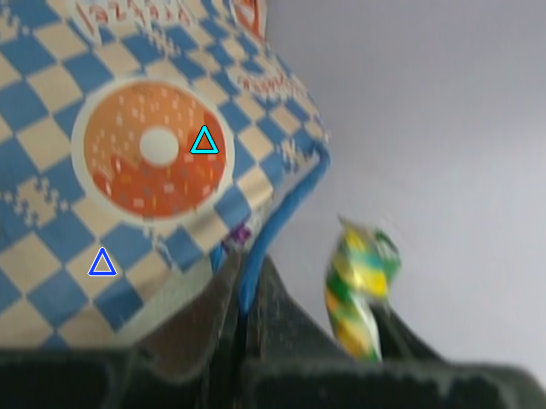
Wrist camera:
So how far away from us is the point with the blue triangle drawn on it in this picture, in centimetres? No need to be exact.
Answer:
14
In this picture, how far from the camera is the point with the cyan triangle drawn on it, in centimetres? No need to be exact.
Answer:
18
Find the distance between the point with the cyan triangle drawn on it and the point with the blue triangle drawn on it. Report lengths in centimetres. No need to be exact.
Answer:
6
